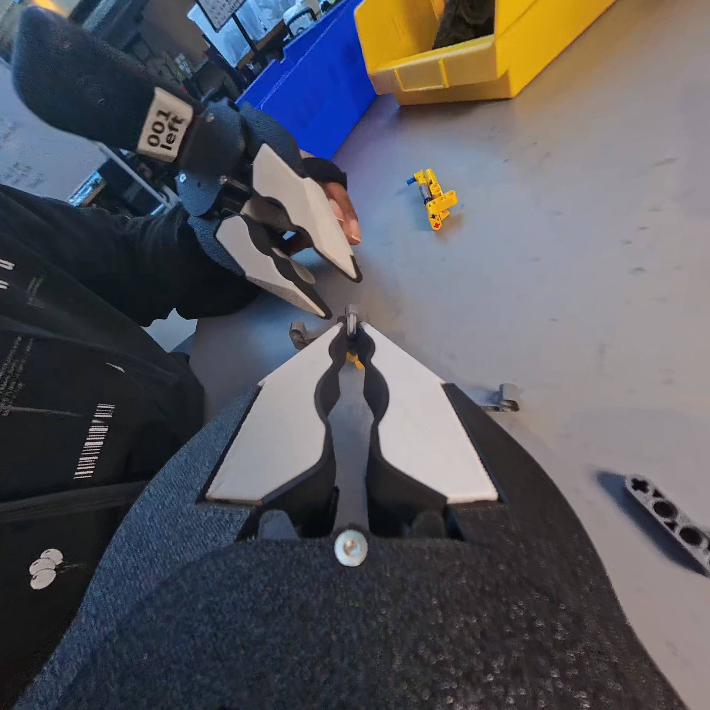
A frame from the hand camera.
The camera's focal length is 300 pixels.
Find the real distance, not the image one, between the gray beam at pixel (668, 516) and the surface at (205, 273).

Somewhere around 39.0 centimeters.

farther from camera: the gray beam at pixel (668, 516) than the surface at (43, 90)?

No.

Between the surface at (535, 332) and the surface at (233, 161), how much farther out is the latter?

It's 3.4 centimeters farther away.

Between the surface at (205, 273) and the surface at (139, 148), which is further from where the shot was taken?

The surface at (205, 273) is farther.

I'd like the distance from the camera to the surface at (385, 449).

Estimated at 7.4 centimeters.

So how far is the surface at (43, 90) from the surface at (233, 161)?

They're about 8.3 centimeters apart.

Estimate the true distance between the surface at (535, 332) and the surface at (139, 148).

About 25.7 centimeters.

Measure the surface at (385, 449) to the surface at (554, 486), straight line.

3.8 centimeters

